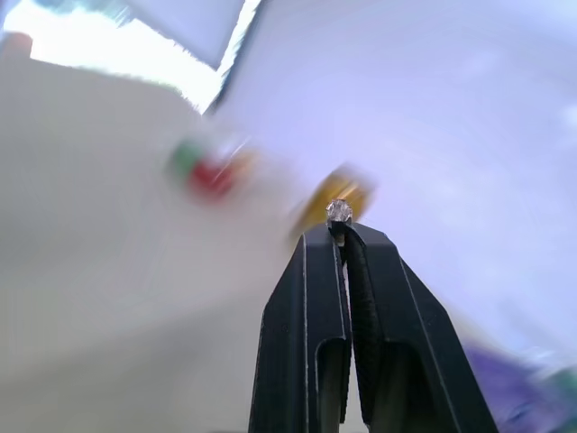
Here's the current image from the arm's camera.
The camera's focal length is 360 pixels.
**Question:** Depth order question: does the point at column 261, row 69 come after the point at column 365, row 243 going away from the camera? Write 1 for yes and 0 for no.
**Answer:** 1

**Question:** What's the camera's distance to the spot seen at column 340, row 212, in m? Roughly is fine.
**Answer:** 0.10 m

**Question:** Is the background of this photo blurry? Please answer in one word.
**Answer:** Yes

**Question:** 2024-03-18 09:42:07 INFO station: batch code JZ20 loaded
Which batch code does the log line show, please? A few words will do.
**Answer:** Batch code JZ20

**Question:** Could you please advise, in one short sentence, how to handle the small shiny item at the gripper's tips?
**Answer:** Hold it gently but securely so that it doesn't slip out.

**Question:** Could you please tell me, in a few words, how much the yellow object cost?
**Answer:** I can't tell its price.

